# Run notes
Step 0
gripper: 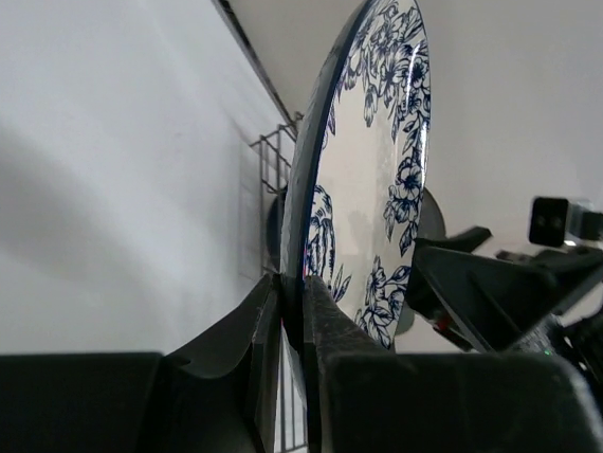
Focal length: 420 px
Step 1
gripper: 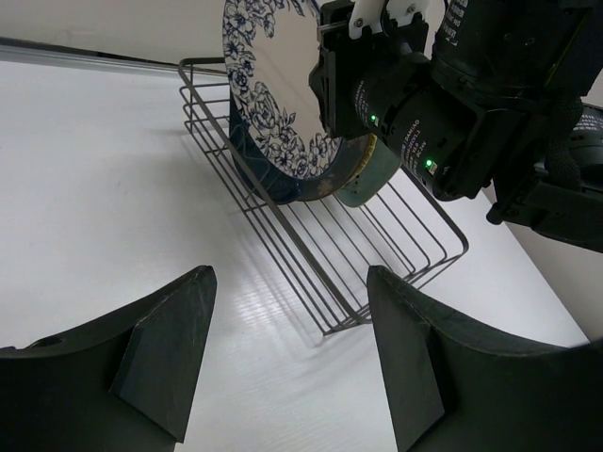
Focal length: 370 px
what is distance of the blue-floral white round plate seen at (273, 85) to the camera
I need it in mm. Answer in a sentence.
Measured from the camera, the blue-floral white round plate seen at (273, 85) is 403mm away.
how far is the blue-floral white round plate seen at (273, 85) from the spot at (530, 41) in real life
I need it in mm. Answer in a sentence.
The straight-line distance between the spot at (530, 41) and the blue-floral white round plate seen at (273, 85) is 286mm.
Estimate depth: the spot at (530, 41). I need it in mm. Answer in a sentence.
Along the camera's viewing axis, the spot at (530, 41) is 163mm out.
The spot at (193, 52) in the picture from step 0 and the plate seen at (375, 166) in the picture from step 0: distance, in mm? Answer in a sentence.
A straight line from the spot at (193, 52) in the picture from step 0 to the plate seen at (375, 166) in the picture from step 0 would be 292mm long.
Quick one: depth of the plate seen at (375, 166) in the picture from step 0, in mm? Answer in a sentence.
The plate seen at (375, 166) in the picture from step 0 is at a depth of 259mm.
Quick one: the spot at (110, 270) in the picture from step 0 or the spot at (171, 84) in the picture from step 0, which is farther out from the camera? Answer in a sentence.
Of the pair the spot at (171, 84) in the picture from step 0 and the spot at (110, 270) in the picture from step 0, the one farther out is the spot at (171, 84) in the picture from step 0.
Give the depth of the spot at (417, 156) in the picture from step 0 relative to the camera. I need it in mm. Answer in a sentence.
The camera depth at the spot at (417, 156) in the picture from step 0 is 293mm.
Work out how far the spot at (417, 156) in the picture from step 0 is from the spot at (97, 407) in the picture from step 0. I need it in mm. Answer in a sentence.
A straight line from the spot at (417, 156) in the picture from step 0 to the spot at (97, 407) in the picture from step 0 would be 286mm long.
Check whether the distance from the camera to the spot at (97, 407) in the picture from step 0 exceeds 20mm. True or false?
true
